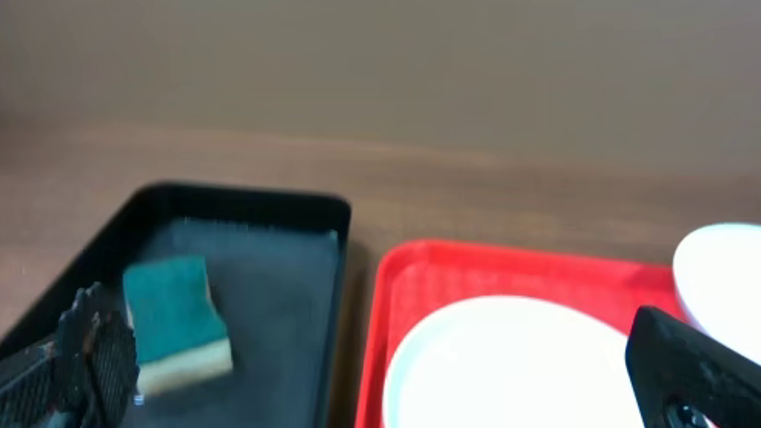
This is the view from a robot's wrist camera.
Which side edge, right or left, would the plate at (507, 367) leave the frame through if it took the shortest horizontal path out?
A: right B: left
A

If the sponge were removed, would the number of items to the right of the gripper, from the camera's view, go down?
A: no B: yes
A

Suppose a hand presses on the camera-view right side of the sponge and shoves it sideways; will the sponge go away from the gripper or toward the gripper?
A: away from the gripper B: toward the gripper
A

